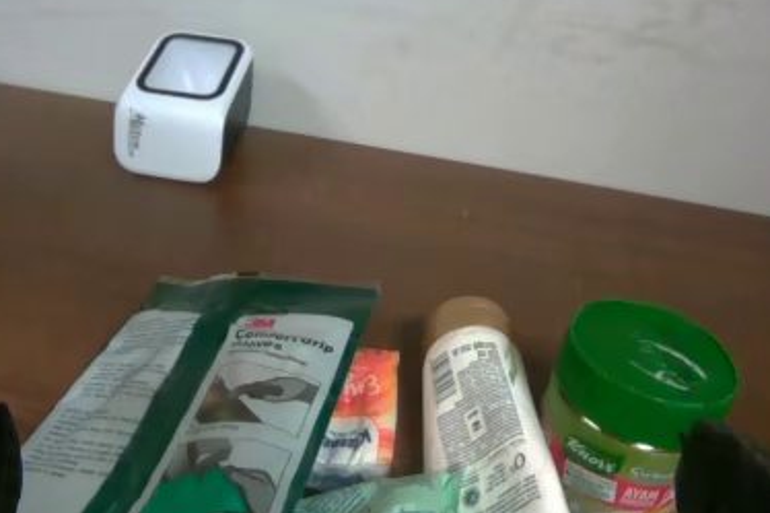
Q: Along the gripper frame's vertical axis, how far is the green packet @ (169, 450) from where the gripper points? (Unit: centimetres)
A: 13.3 centimetres down
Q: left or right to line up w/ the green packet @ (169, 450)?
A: left
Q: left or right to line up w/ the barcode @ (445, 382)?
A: right
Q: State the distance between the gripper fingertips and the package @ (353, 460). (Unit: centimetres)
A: approximately 20.1 centimetres
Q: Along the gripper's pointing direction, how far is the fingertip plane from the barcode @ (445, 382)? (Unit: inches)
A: approximately 7.0 inches
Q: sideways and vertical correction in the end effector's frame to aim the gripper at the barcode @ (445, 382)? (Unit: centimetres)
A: 5.2 centimetres right; 13.1 centimetres down
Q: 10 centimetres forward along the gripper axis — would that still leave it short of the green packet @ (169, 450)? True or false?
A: true
